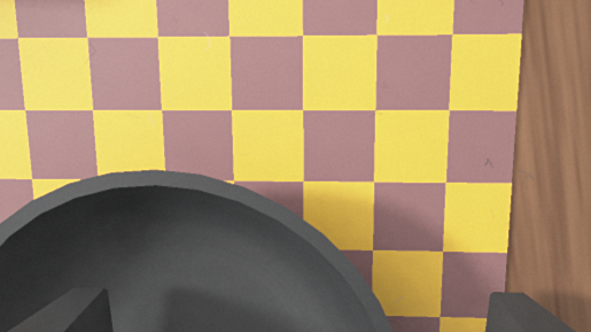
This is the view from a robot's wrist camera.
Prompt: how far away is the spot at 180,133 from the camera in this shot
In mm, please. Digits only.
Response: 119

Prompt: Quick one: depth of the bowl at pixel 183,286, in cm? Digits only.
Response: 12.0

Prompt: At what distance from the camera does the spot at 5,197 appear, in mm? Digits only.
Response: 125

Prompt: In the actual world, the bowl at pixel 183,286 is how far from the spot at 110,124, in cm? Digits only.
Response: 4.1

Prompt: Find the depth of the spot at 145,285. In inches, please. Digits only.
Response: 4.8

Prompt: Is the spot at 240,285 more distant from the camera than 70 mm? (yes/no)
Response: Yes

